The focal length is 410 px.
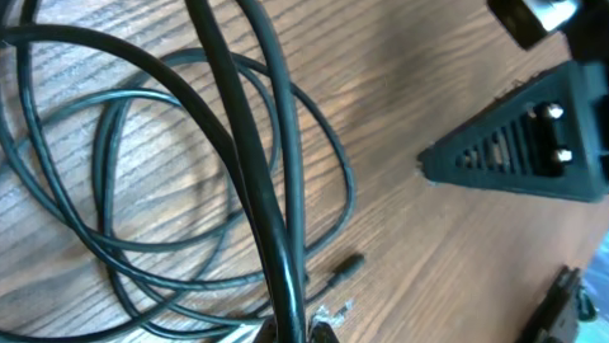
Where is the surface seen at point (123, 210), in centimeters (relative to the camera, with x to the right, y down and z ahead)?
(-8.6, 1.9, 19.6)

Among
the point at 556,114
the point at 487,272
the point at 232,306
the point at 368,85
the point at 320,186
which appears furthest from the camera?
the point at 487,272

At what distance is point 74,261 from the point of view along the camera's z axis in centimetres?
18.3

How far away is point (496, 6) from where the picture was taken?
0.787 ft

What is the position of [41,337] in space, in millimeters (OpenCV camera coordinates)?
(-116, 73, 176)

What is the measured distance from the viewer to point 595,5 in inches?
8.11

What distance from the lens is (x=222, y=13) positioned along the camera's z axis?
0.23 meters

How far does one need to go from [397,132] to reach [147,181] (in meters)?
0.19

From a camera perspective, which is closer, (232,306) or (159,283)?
(159,283)

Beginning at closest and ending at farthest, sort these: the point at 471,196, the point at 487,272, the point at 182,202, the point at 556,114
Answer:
1. the point at 556,114
2. the point at 182,202
3. the point at 471,196
4. the point at 487,272

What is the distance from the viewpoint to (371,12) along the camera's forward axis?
296 mm

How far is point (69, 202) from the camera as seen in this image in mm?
177

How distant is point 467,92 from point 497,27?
3.28 inches

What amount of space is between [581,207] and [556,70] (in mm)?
498

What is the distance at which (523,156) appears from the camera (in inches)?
7.87

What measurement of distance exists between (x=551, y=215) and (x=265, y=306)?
1.408ft

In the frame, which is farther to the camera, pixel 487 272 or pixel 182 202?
pixel 487 272

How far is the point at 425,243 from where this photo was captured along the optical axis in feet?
1.16

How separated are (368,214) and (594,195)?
148mm

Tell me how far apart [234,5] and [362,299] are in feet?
0.71

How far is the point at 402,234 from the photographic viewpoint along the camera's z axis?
1.086ft

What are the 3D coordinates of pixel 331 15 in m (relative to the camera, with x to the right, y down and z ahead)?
(0.018, -0.101, 0.273)

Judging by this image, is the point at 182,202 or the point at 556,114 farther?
the point at 182,202
